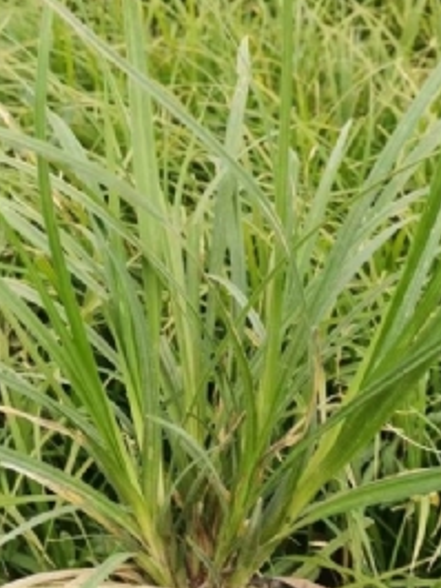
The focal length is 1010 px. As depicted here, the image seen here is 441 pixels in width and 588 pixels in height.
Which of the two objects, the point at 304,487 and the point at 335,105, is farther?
the point at 335,105

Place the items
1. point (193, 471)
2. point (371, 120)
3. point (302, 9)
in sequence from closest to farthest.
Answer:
1. point (193, 471)
2. point (371, 120)
3. point (302, 9)

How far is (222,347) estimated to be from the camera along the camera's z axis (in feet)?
2.72

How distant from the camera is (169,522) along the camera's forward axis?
792 millimetres

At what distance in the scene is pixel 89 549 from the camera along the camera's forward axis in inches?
36.2

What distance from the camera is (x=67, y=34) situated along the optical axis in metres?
1.43

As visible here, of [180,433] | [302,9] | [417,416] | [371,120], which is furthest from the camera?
[302,9]

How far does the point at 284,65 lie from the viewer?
641 millimetres

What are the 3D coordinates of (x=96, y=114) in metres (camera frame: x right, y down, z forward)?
(-0.16, -0.23, 1.32)

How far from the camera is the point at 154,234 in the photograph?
786mm

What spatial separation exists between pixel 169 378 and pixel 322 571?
35 cm

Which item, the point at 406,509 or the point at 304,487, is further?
the point at 406,509

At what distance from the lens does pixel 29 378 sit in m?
1.03

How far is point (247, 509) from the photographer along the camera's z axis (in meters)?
0.76

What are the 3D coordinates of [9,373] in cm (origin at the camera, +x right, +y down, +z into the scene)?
(-16, 6, 75)

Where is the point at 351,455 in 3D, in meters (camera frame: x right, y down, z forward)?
(0.09, 0.12, 0.73)

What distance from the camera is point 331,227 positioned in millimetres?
1258

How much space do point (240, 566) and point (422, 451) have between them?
1.16 feet

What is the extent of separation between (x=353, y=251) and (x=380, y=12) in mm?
1190

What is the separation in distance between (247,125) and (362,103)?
0.81 ft

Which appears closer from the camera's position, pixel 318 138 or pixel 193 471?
pixel 193 471

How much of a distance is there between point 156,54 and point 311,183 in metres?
0.37

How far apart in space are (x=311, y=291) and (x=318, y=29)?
1099 millimetres
